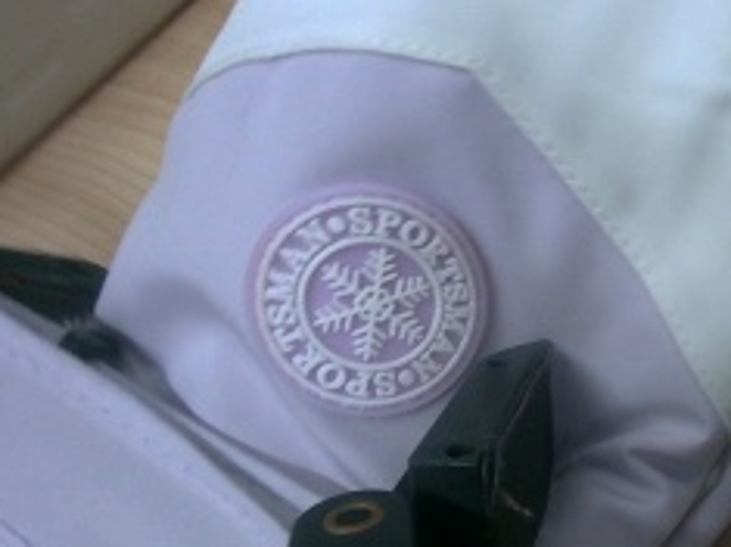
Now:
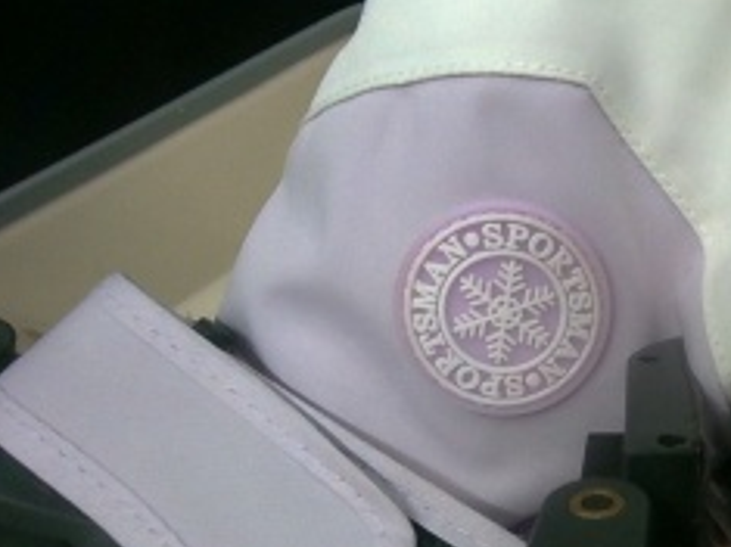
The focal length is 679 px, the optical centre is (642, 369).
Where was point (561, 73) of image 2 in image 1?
moved
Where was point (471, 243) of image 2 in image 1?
moved
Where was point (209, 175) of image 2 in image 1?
out of view
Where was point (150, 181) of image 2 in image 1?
out of view
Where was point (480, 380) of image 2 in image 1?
moved
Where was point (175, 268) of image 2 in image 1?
out of view
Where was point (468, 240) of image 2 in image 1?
moved
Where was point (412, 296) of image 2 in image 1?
moved
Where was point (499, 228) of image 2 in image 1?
moved
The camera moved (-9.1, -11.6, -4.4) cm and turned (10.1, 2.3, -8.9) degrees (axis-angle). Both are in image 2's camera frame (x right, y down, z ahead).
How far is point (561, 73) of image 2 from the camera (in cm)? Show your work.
In image 1: it moved, so can't triangulate
Depth ≈ 8.6 cm
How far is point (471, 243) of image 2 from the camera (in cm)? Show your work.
In image 1: it moved, so can't triangulate
Depth ≈ 8.9 cm
